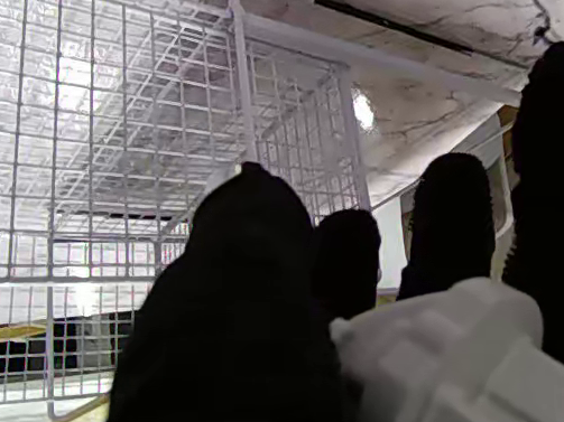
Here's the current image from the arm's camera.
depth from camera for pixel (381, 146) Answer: 55.7 centimetres
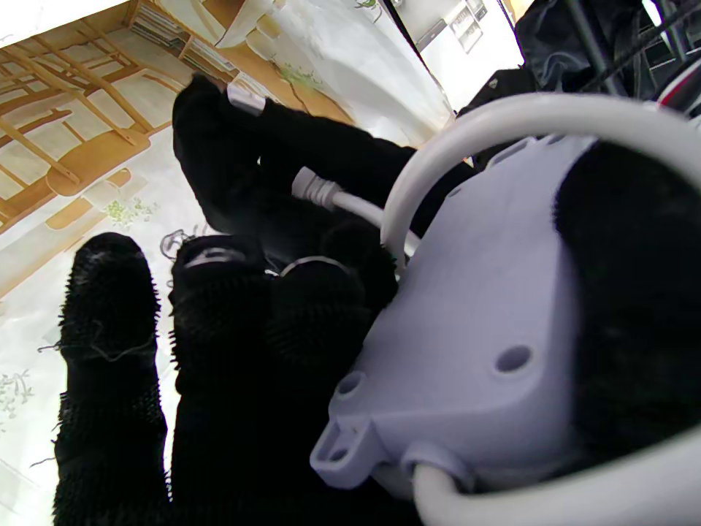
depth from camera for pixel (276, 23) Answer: 103.6 centimetres
